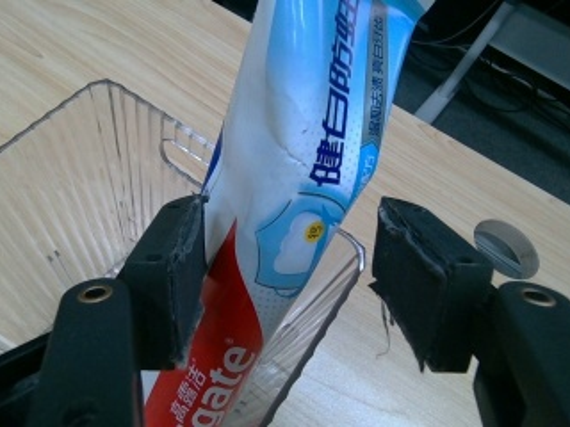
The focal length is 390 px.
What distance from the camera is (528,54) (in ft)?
4.61

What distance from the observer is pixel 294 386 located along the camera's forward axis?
0.666 ft

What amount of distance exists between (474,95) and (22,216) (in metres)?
1.89

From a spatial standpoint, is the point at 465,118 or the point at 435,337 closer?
the point at 435,337

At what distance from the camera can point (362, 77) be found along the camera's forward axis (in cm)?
9.0

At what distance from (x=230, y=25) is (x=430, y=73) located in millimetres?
1526

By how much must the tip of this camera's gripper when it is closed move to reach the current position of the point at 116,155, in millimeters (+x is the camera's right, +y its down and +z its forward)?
(-70, -30, 40)

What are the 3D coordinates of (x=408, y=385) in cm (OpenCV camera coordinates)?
(6.8, 9.5, 21.9)

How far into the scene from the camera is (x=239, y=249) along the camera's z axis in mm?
95

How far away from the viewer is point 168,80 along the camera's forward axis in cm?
30.9

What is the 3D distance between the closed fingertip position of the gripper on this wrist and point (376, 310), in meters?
0.15

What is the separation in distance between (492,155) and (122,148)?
1.63 meters

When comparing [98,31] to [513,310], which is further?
[98,31]

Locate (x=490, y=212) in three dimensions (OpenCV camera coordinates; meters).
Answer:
(0.160, -0.001, 0.313)

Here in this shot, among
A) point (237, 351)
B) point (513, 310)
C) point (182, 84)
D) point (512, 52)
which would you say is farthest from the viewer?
point (512, 52)

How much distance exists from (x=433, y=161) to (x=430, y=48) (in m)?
1.68

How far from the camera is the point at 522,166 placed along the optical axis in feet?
5.02

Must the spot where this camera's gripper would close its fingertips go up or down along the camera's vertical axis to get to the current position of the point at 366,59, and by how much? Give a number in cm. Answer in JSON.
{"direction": "up", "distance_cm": 4.2}

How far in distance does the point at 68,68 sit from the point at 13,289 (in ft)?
0.61

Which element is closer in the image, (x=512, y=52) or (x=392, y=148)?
(x=392, y=148)

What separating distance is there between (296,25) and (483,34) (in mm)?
1564

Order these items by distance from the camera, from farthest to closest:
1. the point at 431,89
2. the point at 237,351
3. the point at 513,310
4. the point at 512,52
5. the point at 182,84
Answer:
the point at 431,89 → the point at 512,52 → the point at 182,84 → the point at 237,351 → the point at 513,310

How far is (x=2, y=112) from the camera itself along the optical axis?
25.4 cm

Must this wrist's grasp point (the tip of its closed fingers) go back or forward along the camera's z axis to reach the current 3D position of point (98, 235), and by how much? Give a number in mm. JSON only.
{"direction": "forward", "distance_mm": 76}

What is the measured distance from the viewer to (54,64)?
0.29 m

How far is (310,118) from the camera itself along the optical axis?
87 mm

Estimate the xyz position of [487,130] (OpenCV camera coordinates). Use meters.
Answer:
(0.809, -0.333, 1.607)
